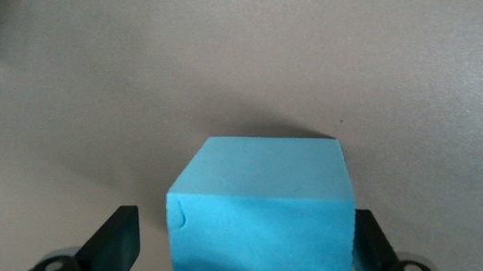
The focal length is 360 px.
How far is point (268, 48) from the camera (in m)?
0.17
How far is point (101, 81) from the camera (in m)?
0.18
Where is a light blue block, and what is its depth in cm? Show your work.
Location: (260, 208)
Endpoints: (168, 223), (353, 223)
Apparent size = 353 - 168 = 185 px
Physical size ≈ 6.1 cm
Distance = focal length · physical size / apparent size = 360 · 6.1 / 185 = 11.9 cm
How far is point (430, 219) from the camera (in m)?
0.17
